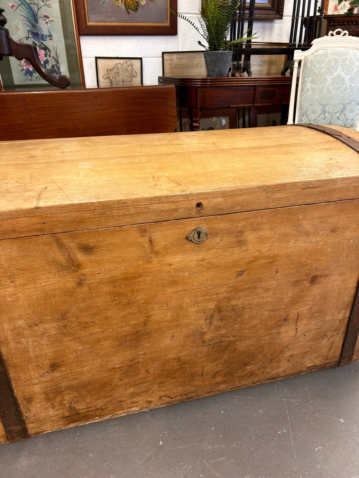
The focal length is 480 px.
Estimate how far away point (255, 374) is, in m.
2.025
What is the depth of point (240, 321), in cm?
192.4
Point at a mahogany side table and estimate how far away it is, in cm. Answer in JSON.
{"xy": [227, 93], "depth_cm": 313.9}
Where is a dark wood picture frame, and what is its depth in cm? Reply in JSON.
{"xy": [118, 58], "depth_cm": 340.1}
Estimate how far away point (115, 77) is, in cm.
345.2
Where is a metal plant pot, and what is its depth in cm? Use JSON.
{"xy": [218, 63], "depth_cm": 309.9}
